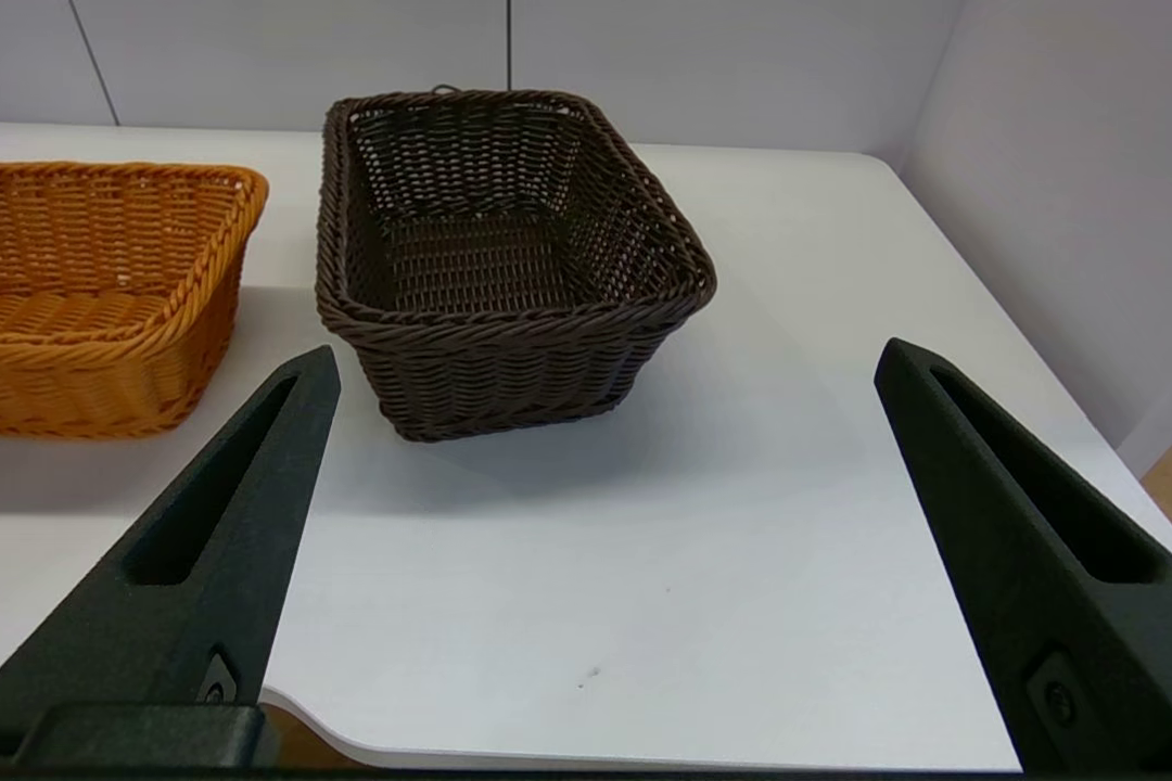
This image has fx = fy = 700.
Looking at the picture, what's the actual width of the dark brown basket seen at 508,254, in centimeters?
Looks like 20.0 cm.

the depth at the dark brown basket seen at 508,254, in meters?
0.537 m or so.

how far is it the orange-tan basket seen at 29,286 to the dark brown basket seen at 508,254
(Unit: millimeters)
They're about 332 mm apart.

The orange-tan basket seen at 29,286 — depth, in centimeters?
The depth is 47.4 cm.

